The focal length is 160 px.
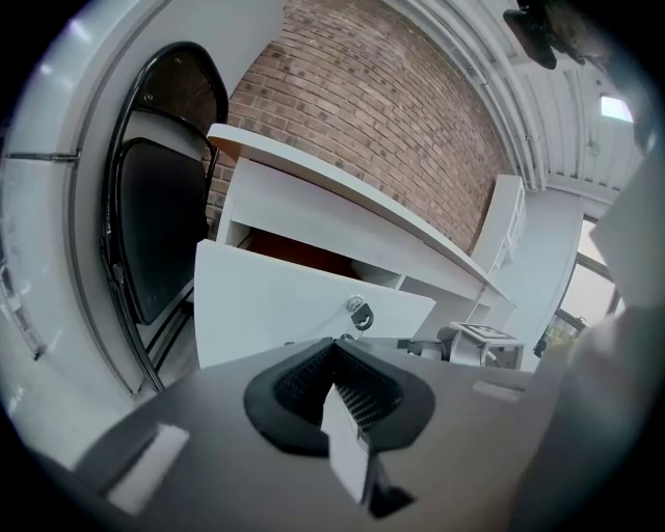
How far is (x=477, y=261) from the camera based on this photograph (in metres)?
1.217

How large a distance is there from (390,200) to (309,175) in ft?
0.305

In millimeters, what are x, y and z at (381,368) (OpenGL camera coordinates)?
(24, -51, -68)

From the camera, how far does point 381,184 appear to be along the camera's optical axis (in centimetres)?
79.7

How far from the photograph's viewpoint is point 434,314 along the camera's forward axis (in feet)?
2.203

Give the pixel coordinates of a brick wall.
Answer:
[365, 95]

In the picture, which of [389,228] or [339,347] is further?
[389,228]

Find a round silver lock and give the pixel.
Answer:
(354, 302)

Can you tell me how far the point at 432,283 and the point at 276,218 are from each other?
1.231 feet

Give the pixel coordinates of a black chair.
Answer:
(157, 229)

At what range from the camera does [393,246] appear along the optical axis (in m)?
0.265

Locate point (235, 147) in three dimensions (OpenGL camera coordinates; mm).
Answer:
(-96, 116, -118)

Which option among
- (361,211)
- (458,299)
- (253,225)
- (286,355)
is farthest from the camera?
(458,299)

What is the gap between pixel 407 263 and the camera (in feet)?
0.963

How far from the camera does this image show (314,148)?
0.622 m

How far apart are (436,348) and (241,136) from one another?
0.860ft

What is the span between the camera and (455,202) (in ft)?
3.432

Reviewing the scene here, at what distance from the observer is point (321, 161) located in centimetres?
13.0

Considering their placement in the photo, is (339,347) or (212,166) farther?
(212,166)
